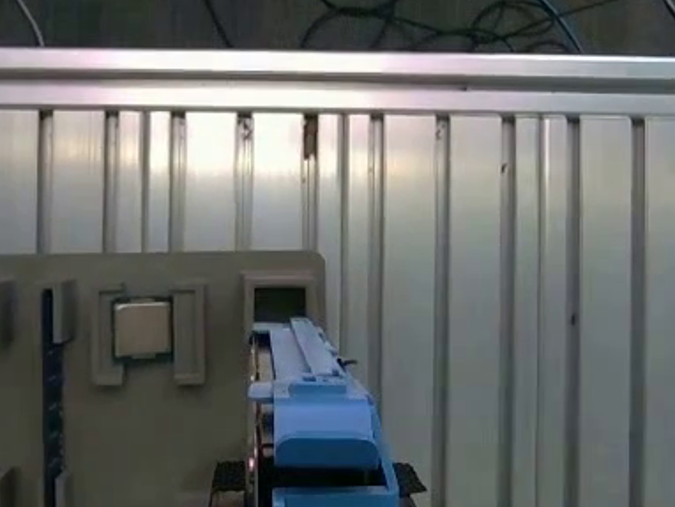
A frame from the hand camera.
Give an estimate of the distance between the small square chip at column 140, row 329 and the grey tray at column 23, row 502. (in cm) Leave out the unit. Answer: 12
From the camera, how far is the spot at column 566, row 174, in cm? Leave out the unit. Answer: 44
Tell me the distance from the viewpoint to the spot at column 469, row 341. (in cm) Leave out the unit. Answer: 43
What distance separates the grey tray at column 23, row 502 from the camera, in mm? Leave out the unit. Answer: 394
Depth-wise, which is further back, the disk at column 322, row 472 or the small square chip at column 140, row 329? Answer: small square chip
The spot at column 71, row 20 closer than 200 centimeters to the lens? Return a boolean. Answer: true
